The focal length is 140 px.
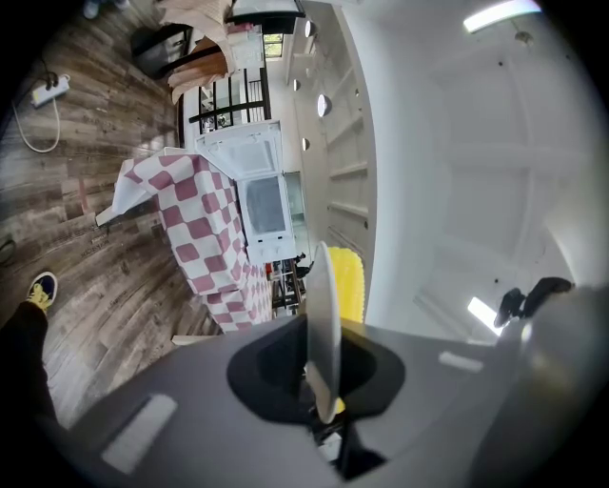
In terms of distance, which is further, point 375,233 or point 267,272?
point 375,233

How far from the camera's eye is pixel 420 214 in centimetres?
184.2

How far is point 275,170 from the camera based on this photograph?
605 millimetres

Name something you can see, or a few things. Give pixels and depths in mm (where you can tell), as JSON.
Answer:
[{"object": "corn", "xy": [349, 281]}, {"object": "plate", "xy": [324, 306], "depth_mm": 92}]

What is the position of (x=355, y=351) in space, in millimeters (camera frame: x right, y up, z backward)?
(26, -57, -63)

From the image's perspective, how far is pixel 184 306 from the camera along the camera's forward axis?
946mm

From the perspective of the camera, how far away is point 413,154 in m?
1.488

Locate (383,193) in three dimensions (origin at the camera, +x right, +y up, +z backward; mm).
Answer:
(977, 638, -1638)

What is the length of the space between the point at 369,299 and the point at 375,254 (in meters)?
0.897

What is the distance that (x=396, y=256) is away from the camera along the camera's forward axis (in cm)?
206.9

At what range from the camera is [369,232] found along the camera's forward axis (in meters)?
1.954

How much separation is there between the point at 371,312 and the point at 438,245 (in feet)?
5.730

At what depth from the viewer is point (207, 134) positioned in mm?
284

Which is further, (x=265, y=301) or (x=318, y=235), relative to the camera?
(x=318, y=235)

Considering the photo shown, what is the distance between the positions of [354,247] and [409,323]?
2846 mm

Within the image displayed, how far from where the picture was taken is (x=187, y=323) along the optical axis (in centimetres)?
91.8

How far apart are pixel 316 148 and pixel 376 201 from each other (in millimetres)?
4473

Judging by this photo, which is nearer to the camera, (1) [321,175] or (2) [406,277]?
(2) [406,277]
